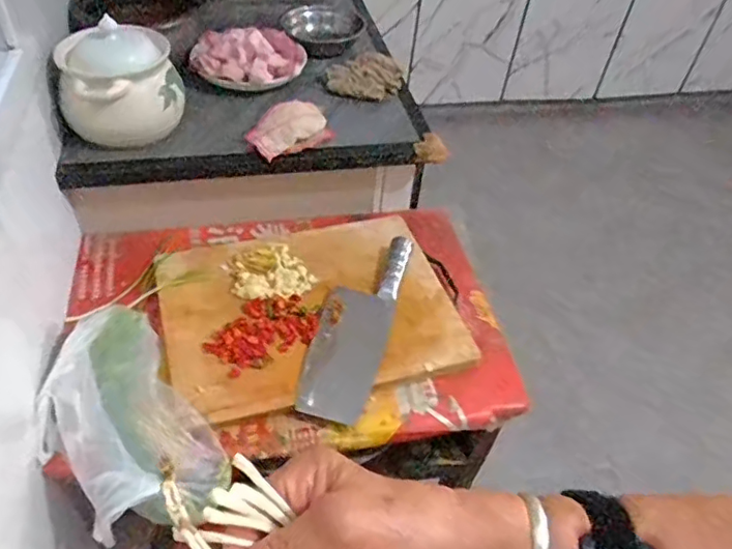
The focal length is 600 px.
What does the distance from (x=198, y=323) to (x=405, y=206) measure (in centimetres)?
39.8

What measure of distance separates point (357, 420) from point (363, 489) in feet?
1.53

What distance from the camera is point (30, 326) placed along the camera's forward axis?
2.261 ft

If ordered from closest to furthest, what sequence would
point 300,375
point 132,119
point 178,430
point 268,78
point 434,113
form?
1. point 178,430
2. point 300,375
3. point 132,119
4. point 268,78
5. point 434,113

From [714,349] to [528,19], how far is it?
138.9 centimetres

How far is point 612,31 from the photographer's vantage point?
8.004ft

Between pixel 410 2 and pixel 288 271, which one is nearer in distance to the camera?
pixel 288 271

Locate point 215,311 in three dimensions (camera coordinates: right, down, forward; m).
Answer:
(-0.206, 0.051, 0.807)

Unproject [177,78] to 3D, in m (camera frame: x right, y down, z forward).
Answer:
(-0.277, -0.288, 0.860)

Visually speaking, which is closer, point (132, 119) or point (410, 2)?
point (132, 119)

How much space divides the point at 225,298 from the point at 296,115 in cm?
28.9

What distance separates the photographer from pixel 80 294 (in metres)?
0.84

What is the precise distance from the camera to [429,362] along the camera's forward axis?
0.79 metres

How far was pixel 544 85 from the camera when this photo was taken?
2.61 metres

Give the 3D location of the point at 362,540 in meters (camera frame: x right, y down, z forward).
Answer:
(-0.002, 0.117, 0.263)

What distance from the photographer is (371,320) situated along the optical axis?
2.693 feet

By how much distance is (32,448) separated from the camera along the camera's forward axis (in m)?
0.64

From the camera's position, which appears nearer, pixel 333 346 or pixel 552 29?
pixel 333 346

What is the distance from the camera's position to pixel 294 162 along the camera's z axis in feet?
2.92

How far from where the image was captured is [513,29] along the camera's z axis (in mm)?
2344

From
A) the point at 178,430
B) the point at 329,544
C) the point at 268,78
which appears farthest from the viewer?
the point at 268,78

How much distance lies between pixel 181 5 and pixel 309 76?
0.53 meters

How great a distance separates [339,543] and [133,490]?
1.468 feet
